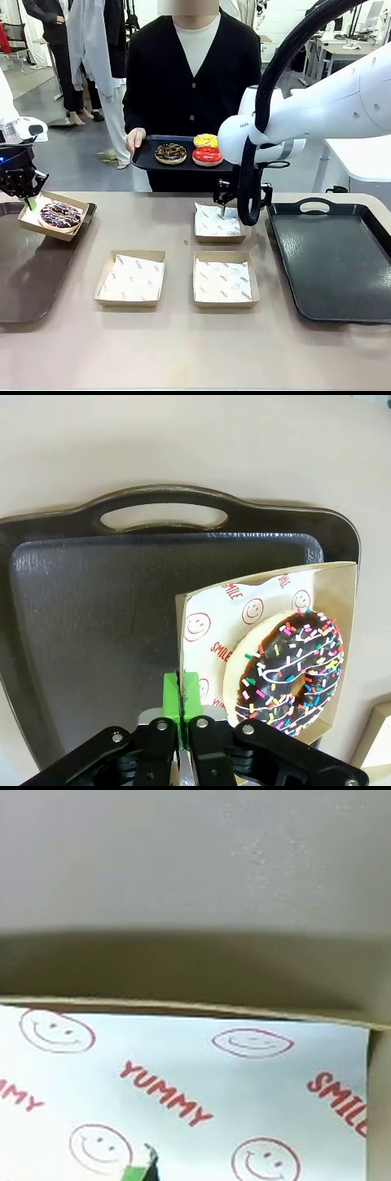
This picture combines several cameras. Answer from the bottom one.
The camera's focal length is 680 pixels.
Along the camera's viewing axis, the spot at pixel 234,804 is 0.141 meters out.
The spot at pixel 164,852 sits 0.149 meters from the camera.
The spot at pixel 144,1136 lies at roughly 0.174 meters from the camera.
Measured in 3D, the distance from the spot at pixel 12,1050 to the spot at pixel 164,852 is 0.060 meters.
